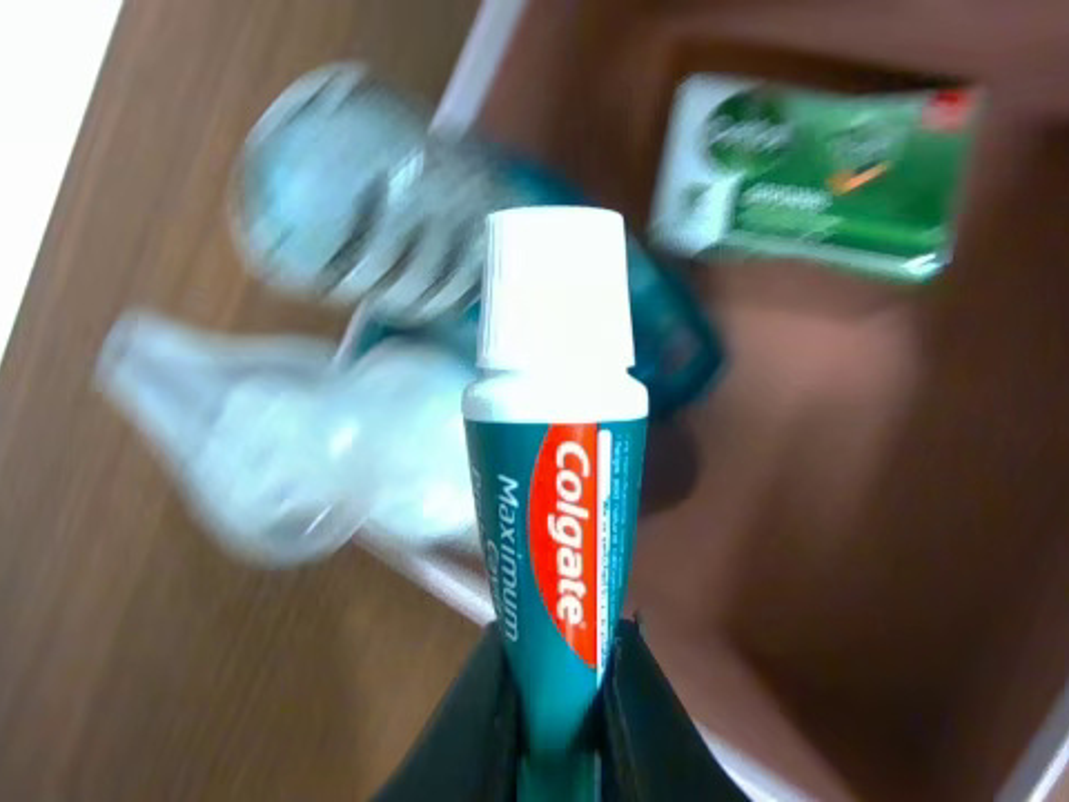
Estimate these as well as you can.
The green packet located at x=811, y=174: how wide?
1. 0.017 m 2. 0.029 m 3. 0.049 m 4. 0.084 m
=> 3.
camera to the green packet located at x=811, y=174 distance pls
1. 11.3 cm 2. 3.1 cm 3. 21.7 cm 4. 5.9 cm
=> 3.
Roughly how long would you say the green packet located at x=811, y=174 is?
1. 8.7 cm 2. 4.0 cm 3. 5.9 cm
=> 1.
